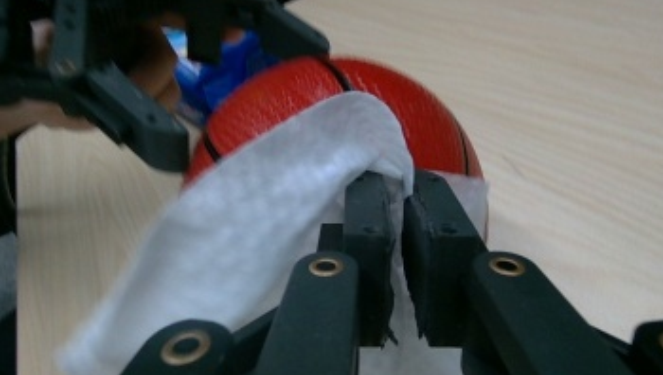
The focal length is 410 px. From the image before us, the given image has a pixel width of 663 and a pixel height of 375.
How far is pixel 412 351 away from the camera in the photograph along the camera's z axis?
87mm

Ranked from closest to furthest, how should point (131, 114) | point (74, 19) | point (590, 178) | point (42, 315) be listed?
point (131, 114) < point (74, 19) < point (590, 178) < point (42, 315)

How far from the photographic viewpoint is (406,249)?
8.9cm

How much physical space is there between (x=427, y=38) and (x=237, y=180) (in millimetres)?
352

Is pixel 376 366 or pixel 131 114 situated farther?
pixel 131 114

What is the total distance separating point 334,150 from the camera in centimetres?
10.5

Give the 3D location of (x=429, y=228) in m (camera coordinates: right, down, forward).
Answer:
(0.019, 0.008, 0.077)

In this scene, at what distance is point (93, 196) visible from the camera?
0.357 m

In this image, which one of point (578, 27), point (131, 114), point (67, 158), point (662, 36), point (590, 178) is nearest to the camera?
point (131, 114)

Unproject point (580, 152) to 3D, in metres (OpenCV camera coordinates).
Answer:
(0.153, -0.021, 0.243)

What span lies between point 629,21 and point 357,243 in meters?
0.391

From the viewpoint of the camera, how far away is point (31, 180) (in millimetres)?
408

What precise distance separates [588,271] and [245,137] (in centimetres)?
16.8

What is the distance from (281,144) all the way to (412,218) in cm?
3.9

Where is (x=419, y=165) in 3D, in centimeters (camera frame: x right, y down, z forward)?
(2.9, -0.7, 13.5)

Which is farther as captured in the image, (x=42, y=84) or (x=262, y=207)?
(x=42, y=84)

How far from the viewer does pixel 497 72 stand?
32.9cm

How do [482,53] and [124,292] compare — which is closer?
[124,292]

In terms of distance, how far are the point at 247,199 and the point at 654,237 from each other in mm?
199

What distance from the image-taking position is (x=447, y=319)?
3.03 inches

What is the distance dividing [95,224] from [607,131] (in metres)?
0.369

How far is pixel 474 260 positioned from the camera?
7.0 centimetres

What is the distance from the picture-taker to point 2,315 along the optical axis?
117.9 cm
